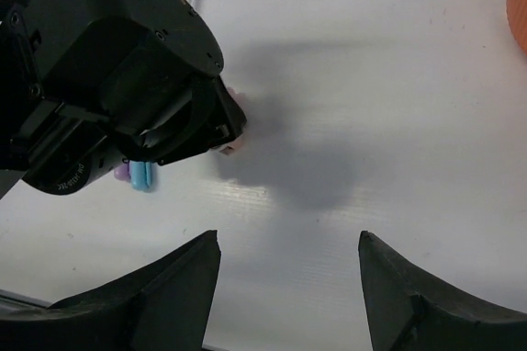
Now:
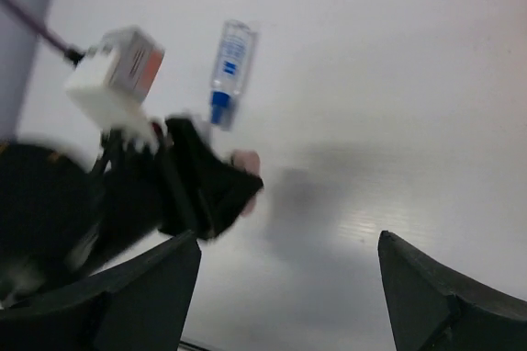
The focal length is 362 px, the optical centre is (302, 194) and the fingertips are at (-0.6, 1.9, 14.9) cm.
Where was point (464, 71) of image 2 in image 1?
[419, 45]
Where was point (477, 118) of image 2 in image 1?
[431, 95]
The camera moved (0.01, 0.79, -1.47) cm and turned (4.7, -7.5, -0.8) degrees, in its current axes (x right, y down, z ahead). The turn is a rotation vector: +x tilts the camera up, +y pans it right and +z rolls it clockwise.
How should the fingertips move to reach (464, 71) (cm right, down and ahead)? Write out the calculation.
Same point in image 1: (419, 45)
Lens distortion: small
With the camera's turn undone = (419, 45) rotated by (-4.7, 7.5, 0.8) degrees = (471, 74)
Disparity in x = 471 - 464 = 7 px, too small to triangulate
Estimated depth ≈ 32.6 cm
Right of the camera ≈ 14.8 cm
Down from the camera ≈ -11.2 cm
From the fingertips = (right, down, depth) - fingertips = (14.8, -11.2, 32.6) - (-0.6, 1.9, 14.9) = (15.4, -13.1, 17.7) cm
Is that point where the fingertips would close? no
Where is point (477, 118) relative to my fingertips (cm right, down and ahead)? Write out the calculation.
Same point in image 1: (431, 95)
Lens distortion: small, but the parallax is too slight for a reliable depth
Estimated depth ≈ 31.3 cm
Right of the camera ≈ 15.4 cm
Down from the camera ≈ -6.6 cm
From the fingertips = (right, down, depth) - fingertips = (15.4, -6.6, 31.3) - (-0.6, 1.9, 14.9) = (16.0, -8.5, 16.4) cm
Is that point where the fingertips would close? no
